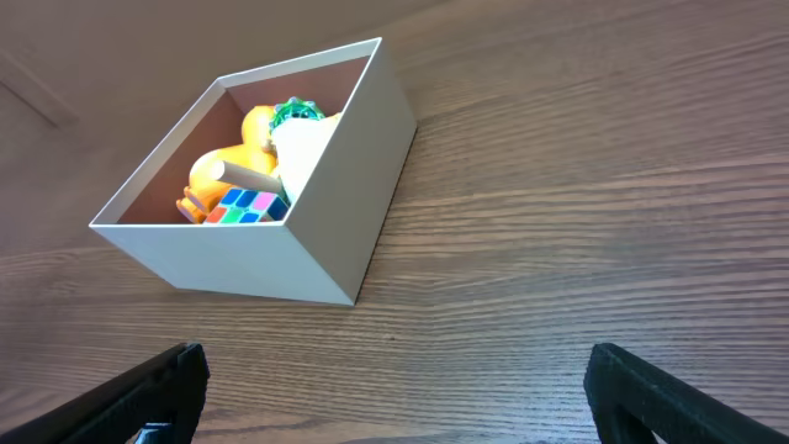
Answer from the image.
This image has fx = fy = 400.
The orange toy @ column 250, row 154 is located 29cm from the end effector's fingertips.
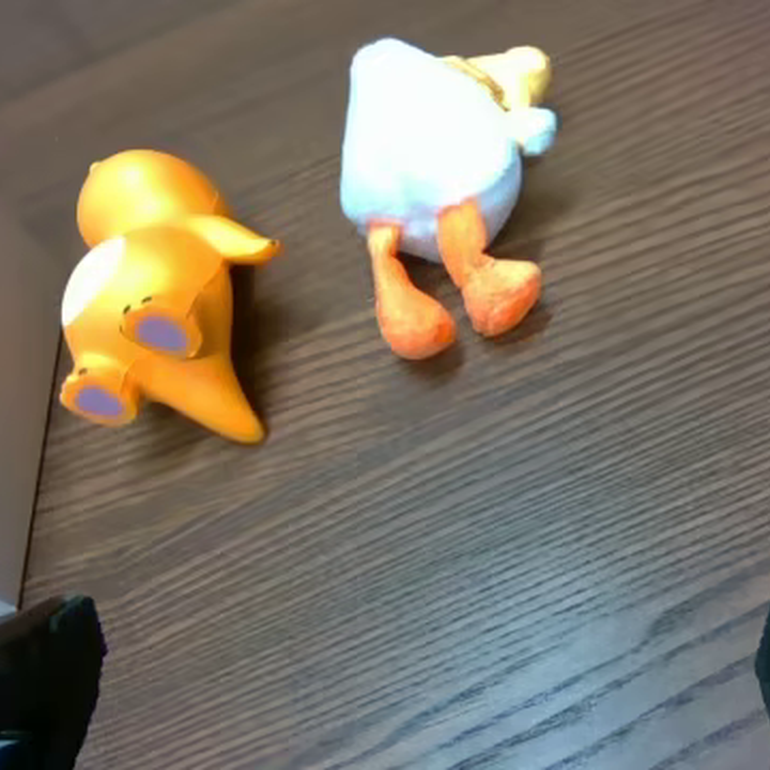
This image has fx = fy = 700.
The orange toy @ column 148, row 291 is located 18cm from the end effector's fingertips.
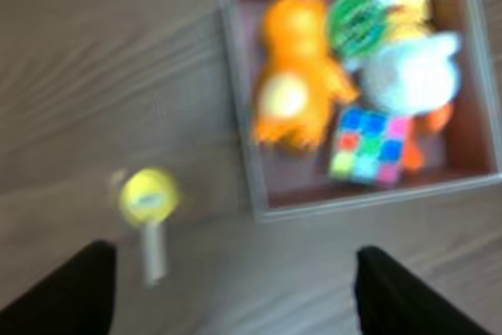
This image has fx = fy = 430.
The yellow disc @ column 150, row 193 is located 32cm from the end effector's fingertips.
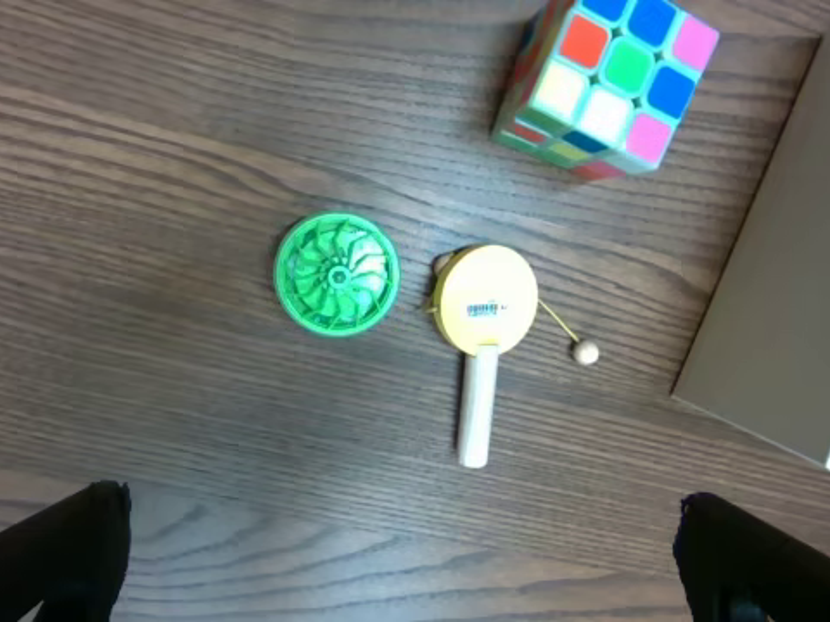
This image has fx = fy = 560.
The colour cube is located 18cm from the end effector's fingertips.
